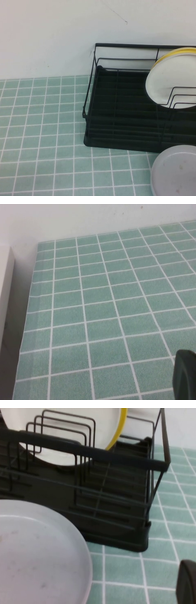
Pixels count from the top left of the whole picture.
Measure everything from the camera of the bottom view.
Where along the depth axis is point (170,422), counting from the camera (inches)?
~22.2 inches
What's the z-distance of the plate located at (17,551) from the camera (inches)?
~11.6 inches
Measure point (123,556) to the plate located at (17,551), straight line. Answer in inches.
~5.2 inches
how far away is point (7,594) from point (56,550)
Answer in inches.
~2.9 inches
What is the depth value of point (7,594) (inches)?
~10.0 inches
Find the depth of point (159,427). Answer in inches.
~22.0 inches
